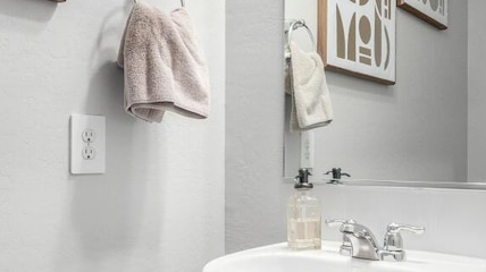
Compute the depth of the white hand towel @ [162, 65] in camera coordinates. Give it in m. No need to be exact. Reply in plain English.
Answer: The white hand towel @ [162, 65] is at a depth of 1.4 m.
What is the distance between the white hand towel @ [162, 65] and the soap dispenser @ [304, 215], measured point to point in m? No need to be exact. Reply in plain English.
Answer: The soap dispenser @ [304, 215] lies at a distance from the white hand towel @ [162, 65] of about 0.4 m.
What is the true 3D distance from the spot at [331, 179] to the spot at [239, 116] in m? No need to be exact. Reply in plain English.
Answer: As the crow flies, the spot at [331, 179] to the spot at [239, 116] is 0.3 m.
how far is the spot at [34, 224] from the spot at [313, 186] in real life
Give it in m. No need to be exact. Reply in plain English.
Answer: As the crow flies, the spot at [313, 186] to the spot at [34, 224] is 0.6 m.
